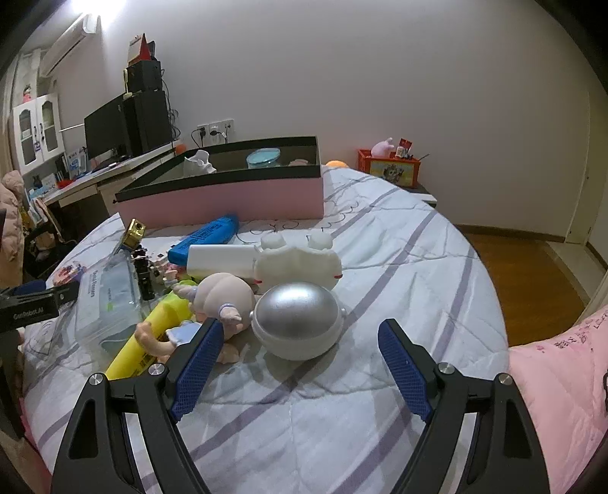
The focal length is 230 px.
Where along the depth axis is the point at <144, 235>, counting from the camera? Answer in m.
0.247 m
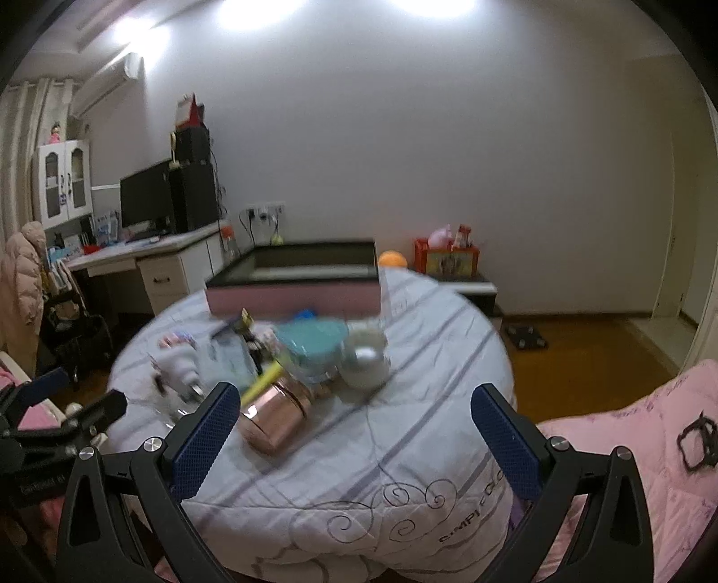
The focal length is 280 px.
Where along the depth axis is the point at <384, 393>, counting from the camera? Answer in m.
0.250 m
